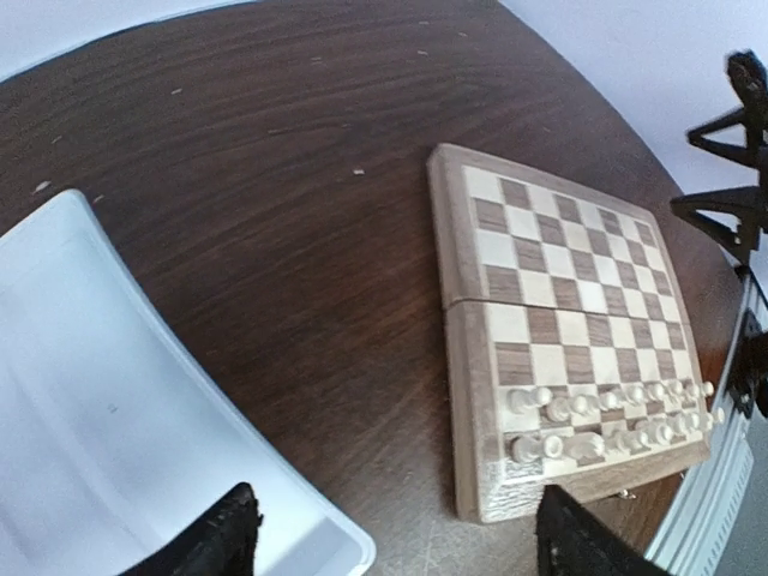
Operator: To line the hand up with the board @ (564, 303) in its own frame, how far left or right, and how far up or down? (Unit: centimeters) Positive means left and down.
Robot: [-12.9, 3.7]
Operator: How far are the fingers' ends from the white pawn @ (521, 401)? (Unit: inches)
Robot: 6.4
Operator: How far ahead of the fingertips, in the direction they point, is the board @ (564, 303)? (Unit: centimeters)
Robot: 20.6
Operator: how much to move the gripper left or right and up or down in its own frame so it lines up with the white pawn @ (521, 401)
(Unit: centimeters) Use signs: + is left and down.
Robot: [-7.6, 6.8]
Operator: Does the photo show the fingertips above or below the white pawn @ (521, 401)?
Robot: below
